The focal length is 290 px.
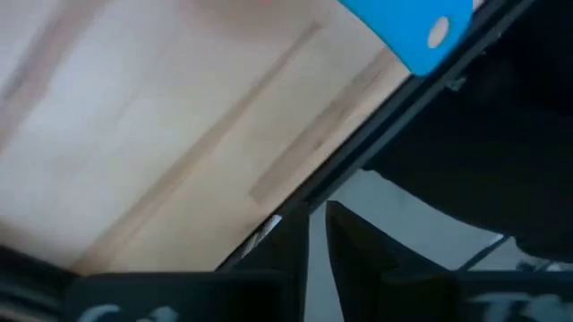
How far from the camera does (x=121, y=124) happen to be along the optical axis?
0.160m

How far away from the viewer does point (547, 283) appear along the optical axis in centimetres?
3.5

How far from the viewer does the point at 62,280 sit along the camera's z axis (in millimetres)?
191

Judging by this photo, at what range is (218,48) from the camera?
149 millimetres

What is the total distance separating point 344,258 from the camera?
3.15 inches

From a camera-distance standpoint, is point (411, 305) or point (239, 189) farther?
point (239, 189)

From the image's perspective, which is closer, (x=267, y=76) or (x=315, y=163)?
(x=267, y=76)

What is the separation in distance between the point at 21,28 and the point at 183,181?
0.105 meters

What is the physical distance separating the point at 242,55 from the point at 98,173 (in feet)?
0.359

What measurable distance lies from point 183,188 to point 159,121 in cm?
4.4

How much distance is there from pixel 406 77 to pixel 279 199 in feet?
0.357

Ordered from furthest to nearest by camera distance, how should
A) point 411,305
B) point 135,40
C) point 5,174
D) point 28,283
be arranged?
1. point 28,283
2. point 5,174
3. point 135,40
4. point 411,305

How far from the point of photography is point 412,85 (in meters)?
0.170

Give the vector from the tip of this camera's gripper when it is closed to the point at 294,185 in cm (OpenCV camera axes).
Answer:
(-0.7, -0.4, 8.2)

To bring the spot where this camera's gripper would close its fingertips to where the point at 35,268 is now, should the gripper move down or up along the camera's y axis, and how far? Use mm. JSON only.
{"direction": "down", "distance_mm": 47}

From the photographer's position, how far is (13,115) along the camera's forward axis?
0.488 feet

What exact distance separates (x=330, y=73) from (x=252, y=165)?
7.2 centimetres

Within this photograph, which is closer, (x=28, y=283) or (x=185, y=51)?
(x=185, y=51)

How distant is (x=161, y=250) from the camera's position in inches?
7.90

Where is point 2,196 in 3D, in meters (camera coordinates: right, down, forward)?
(-0.167, 0.019, 0.167)

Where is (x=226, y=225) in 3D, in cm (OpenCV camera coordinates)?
(-4.3, 4.3, 19.9)

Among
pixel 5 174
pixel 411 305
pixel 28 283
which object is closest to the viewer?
pixel 411 305

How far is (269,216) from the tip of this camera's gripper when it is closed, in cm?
9.6

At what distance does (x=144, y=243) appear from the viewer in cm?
19.6

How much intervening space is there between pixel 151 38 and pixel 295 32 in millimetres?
72

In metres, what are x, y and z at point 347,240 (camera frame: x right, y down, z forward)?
(0.015, 0.020, 0.076)

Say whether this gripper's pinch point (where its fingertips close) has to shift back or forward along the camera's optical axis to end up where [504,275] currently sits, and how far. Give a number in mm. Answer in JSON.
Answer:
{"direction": "back", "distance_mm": 75}
